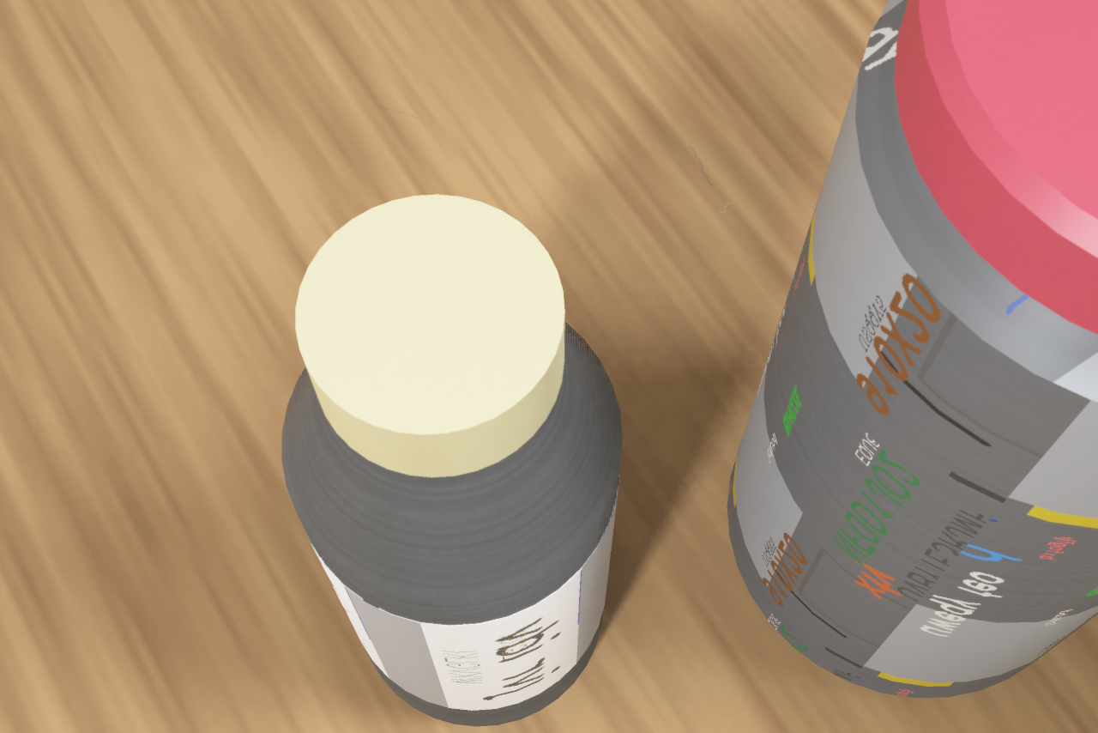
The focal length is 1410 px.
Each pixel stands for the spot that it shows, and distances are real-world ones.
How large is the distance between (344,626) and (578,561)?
0.288 feet

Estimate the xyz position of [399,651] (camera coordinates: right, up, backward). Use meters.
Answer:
(-0.023, -0.043, -0.214)

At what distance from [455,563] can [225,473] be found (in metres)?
0.114

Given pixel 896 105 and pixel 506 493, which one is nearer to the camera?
pixel 896 105

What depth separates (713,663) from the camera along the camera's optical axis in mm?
261

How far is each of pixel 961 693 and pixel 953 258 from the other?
13.2 centimetres

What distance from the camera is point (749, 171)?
30.7cm

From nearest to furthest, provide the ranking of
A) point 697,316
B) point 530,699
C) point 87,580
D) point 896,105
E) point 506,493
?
point 896,105
point 506,493
point 530,699
point 87,580
point 697,316

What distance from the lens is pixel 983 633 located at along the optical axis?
0.692 ft

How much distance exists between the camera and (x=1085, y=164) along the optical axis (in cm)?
12.7

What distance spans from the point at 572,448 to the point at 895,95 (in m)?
0.058

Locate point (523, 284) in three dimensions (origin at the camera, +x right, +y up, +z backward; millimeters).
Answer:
(-3, 9, -158)

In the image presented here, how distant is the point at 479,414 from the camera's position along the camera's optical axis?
5.98 inches

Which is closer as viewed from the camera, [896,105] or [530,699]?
[896,105]

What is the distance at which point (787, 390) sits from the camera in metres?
0.200

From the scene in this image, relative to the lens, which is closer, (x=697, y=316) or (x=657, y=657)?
(x=657, y=657)

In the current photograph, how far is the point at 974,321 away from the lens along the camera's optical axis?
14.2cm

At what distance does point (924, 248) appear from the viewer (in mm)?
145

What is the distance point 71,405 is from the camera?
0.931 feet

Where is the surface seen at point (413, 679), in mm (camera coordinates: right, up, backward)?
(-22, -51, -230)

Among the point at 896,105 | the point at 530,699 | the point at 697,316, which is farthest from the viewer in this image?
the point at 697,316

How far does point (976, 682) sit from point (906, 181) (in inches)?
5.03
